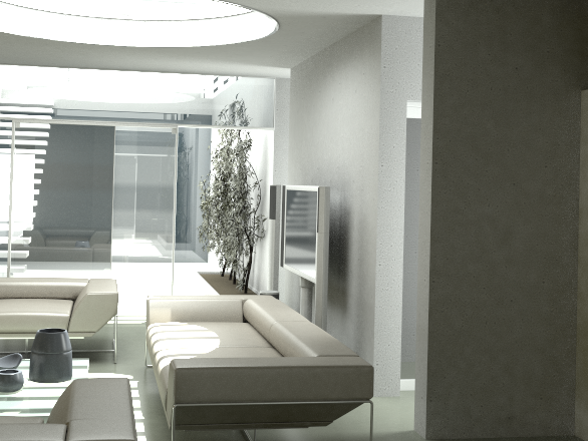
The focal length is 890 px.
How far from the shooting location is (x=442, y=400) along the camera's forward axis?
5.35m

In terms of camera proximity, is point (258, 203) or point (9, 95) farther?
point (258, 203)

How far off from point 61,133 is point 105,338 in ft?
8.36

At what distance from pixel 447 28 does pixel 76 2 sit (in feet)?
11.7

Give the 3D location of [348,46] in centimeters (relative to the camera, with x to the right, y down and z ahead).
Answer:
(44, -140, 710)

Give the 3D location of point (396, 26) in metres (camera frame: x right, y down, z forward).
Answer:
(0.73, -1.38, 6.27)

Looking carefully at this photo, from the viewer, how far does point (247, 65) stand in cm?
916

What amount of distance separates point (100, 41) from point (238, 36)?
1.29 metres

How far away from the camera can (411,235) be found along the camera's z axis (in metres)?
6.54

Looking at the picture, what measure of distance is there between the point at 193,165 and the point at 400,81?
33.2 ft

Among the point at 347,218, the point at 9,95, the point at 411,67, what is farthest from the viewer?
the point at 9,95

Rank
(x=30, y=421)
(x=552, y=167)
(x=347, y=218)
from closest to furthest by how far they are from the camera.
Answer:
(x=30, y=421), (x=552, y=167), (x=347, y=218)

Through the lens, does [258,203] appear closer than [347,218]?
No

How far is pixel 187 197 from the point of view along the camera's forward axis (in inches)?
633

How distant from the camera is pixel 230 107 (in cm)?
1004

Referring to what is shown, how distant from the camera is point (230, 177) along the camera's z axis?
38.6ft

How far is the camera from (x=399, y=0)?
5.76m

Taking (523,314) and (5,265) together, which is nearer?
(523,314)

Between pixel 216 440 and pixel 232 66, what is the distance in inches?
197

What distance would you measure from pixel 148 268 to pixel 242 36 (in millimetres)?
3360

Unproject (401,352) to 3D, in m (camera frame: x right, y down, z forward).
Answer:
(0.78, 0.96, 6.56)

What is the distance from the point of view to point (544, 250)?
17.9 feet

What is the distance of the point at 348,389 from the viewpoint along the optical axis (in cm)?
454
